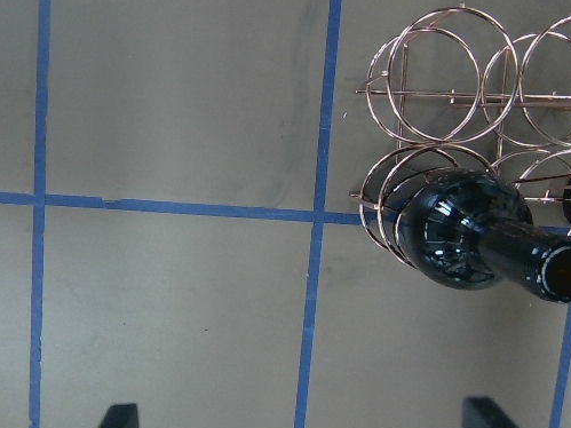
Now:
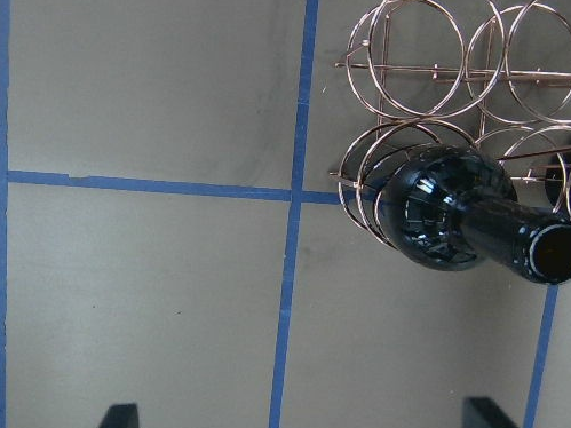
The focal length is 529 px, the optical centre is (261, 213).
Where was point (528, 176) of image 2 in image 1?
[545, 197]
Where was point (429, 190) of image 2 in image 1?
[447, 212]
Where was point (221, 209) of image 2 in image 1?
[246, 230]
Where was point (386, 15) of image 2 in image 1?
[404, 44]
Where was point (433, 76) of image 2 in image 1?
[450, 101]
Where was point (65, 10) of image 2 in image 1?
[100, 44]
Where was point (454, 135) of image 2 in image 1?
[471, 159]
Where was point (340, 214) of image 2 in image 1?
[361, 234]
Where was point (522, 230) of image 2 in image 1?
[535, 251]
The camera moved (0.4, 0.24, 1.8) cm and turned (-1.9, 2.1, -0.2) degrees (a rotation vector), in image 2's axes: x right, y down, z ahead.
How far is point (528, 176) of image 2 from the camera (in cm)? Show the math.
Same point in image 1: (545, 197)
Lens distortion: small
Corrected for the turn = (545, 197) rotated by (1.9, -2.1, 0.2) degrees = (521, 181)
Parallax in x = 521 - 528 = -7 px, too small to triangulate
Depth by eye ≈ 45.3 cm
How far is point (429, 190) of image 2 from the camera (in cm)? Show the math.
Same point in image 1: (447, 212)
Lens distortion: small
Corrected for the turn = (447, 212) rotated by (1.9, -2.1, 0.2) degrees = (426, 195)
Parallax in y = 195 - 190 = 5 px, too small to triangulate
Depth by eye ≈ 28.5 cm
